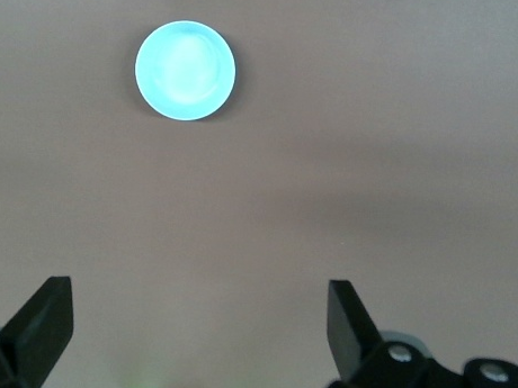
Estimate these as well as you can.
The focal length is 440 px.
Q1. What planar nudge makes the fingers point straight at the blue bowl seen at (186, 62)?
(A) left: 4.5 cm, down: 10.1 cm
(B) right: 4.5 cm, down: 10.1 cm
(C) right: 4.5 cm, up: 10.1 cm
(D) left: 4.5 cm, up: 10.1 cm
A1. D

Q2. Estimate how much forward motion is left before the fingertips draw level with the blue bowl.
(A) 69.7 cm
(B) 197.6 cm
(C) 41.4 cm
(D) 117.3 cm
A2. C

